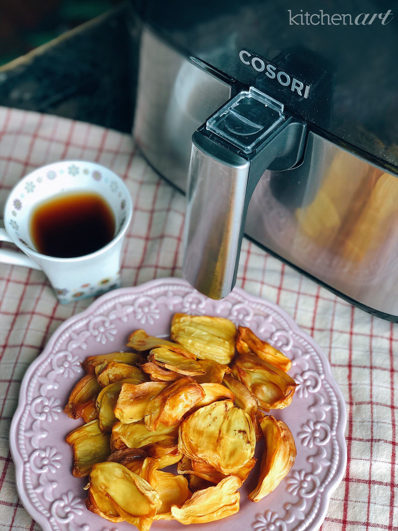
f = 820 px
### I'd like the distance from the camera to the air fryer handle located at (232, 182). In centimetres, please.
44.5 cm.

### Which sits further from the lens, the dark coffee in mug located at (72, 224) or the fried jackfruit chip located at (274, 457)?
The dark coffee in mug.

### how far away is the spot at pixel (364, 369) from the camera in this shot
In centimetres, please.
55.6 cm.

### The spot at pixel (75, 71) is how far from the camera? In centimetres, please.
73.4 cm.

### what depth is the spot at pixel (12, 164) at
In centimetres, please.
64.7 cm.

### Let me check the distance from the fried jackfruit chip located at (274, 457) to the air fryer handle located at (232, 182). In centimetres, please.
16.1 cm.

